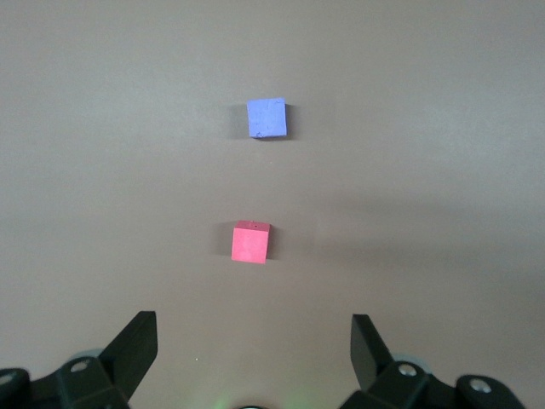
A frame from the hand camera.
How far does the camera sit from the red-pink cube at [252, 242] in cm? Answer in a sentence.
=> By my estimate, the red-pink cube at [252, 242] is 57.5 cm from the camera.
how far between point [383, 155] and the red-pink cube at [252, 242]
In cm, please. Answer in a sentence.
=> The distance separating point [383, 155] and the red-pink cube at [252, 242] is roughly 28.4 cm.
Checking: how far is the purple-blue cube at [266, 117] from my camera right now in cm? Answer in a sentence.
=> The purple-blue cube at [266, 117] appears at a camera distance of 53.8 cm.
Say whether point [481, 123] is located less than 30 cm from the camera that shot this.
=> No.
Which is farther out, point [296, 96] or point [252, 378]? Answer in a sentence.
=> In this photo, of point [296, 96] and point [252, 378], the more distant one is point [252, 378].
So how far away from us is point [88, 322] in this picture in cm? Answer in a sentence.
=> The distance between the lens and point [88, 322] is 67.6 cm.
